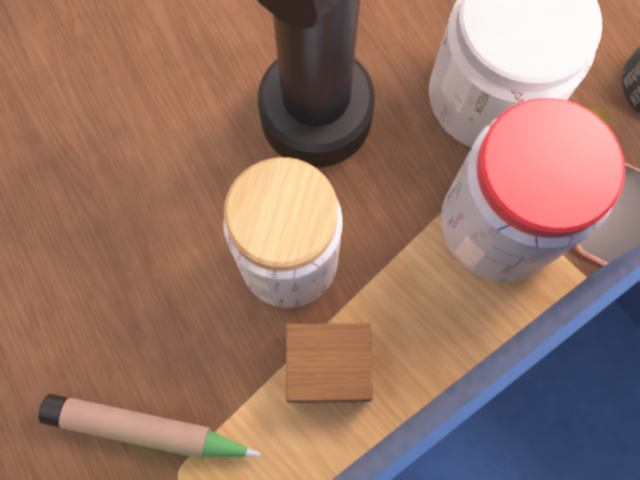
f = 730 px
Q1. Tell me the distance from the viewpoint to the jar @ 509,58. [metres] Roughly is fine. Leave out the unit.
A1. 0.40

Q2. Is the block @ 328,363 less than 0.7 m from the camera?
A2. Yes.

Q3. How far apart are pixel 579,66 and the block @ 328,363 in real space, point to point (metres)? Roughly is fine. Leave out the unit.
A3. 0.22

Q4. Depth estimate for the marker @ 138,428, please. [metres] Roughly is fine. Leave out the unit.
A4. 0.43

